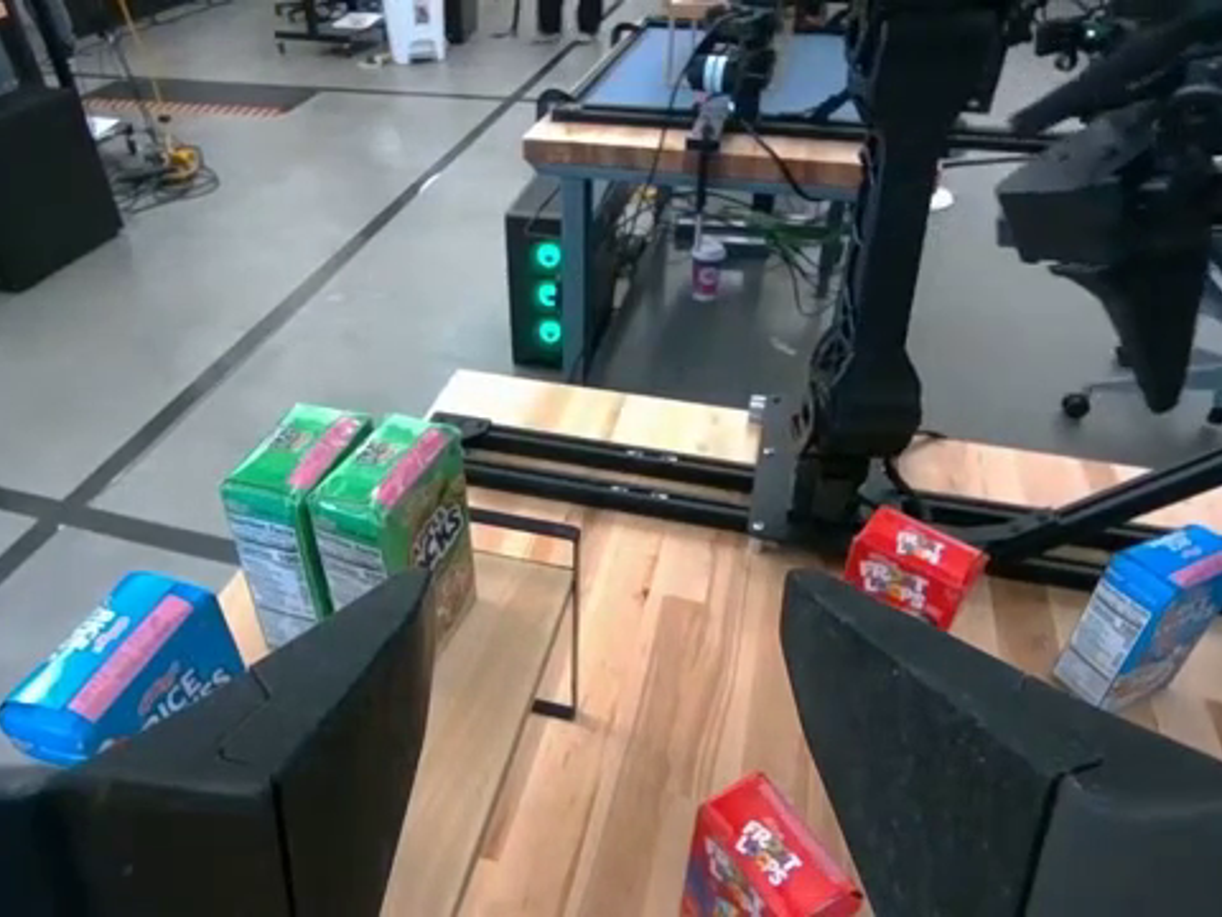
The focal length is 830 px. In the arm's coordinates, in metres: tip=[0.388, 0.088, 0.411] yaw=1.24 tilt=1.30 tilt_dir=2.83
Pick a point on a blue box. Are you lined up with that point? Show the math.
Blue box: pixel (146, 658)
Where the gripper would land if lowered straight down: below the picture
Gap right in the picture ≈ -0.161 m
Gap up in the picture ≈ 0.120 m
Picture right, in the arm's axes = (cos(yaw), sin(yaw)) = (cos(1.24), sin(1.24)) = (0.325, 0.946)
Picture up, in the arm's axes = (-sin(yaw), cos(yaw)) = (-0.946, 0.325)
Move = gap right · picture right + gap up · picture up = -0.161 · (0.325, 0.946) + 0.120 · (-0.946, 0.325) = (-0.166, -0.113) m
Goal = tip + move = (0.388, 0.088) + (-0.166, -0.113) = (0.222, -0.025) m
Distance to move = √((-0.166)² + (-0.113)²) = 0.201 m
Lined up (within 0.02 m)? 0.201 ≥ 0.02, so no
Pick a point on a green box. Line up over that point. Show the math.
Green box: pixel (271, 485)
Where the gripper would land if lowered straight down: below the picture
Gap right in the picture ≈ -0.141 m
Gap up in the picture ≈ 0.217 m
Picture right, in the arm's axes = (cos(yaw), sin(yaw)) = (cos(1.24), sin(1.24)) = (0.325, 0.946)
Picture up, in the arm's axes = (-sin(yaw), cos(yaw)) = (-0.946, 0.325)
Move = gap right · picture right + gap up · picture up = -0.141 · (0.325, 0.946) + 0.217 · (-0.946, 0.325) = (-0.251, -0.063) m
Goal = tip + move = (0.388, 0.088) + (-0.251, -0.063) = (0.137, 0.025) m
Distance to move = √((-0.251)² + (-0.063)²) = 0.259 m
Lined up already (within 0.02 m)? 0.259 ≥ 0.02, so no
